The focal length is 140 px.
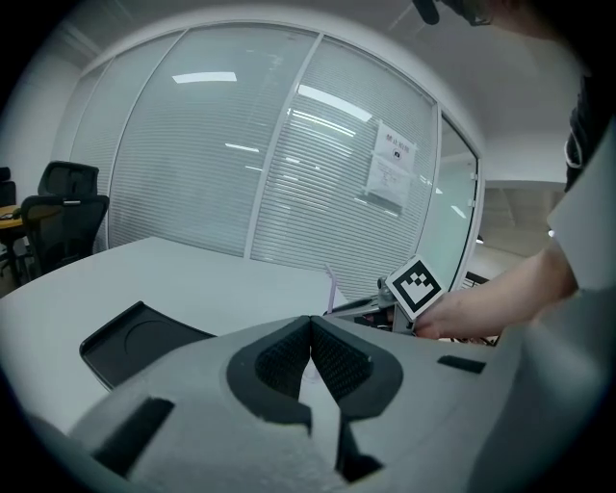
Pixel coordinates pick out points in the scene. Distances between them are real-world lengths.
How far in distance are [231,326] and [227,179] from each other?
25.38 inches

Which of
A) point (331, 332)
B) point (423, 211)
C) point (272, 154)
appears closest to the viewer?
point (331, 332)

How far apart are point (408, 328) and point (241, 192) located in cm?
76.8

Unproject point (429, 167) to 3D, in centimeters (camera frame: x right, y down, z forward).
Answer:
(90.4, -58.6, 82.0)

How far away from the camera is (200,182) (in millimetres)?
591

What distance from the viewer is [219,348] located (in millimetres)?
54

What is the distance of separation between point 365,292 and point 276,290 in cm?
66.6

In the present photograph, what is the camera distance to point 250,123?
571mm

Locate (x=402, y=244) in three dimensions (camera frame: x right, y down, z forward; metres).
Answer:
(0.649, -0.008, 0.901)

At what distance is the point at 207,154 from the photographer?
56.6 centimetres

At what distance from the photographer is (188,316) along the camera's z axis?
258mm

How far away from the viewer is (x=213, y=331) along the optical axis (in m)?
0.250

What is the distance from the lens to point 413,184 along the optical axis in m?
0.819

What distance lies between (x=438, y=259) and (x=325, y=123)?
1.402m

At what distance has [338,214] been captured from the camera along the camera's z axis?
0.762 m

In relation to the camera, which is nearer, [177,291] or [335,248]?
[177,291]

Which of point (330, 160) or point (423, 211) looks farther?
point (423, 211)
